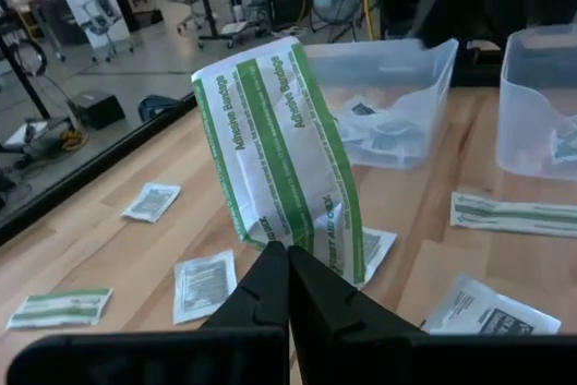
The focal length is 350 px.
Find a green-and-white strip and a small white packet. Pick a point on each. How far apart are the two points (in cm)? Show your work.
Green-and-white strip: pixel (479, 213), depth ≈ 27.5 cm
Small white packet: pixel (205, 275), depth ≈ 28.6 cm
Offset across the image ≈ 22.2 cm
Depth offset = 28.6 − 27.5 = 1.1 cm
Straight-line distance = √(offset across the image² + depth offset²) = √(22.2² + 1.1²) = 22.2 cm
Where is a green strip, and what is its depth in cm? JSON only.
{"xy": [285, 179], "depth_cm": 11.1}
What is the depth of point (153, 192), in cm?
40.6
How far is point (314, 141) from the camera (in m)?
0.11
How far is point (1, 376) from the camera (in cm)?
25.5
